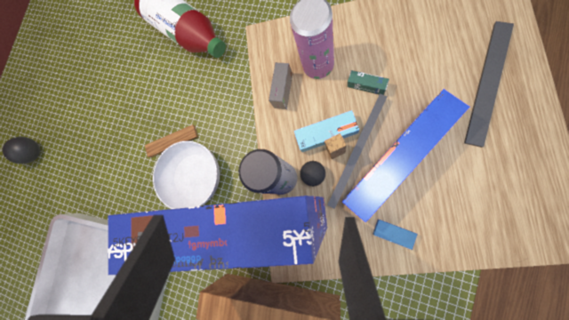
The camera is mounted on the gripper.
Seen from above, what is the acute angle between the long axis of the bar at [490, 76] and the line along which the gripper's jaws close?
around 74 deg
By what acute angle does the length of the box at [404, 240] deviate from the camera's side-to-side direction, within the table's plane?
around 20 deg
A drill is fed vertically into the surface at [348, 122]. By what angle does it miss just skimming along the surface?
around 90 deg
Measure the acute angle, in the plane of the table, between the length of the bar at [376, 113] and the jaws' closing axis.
around 65 deg
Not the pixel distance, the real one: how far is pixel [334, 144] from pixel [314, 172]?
around 5.5cm
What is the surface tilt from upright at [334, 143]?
around 89 deg
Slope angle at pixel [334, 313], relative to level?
around 90 deg
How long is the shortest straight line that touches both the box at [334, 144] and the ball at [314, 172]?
around 1.7cm
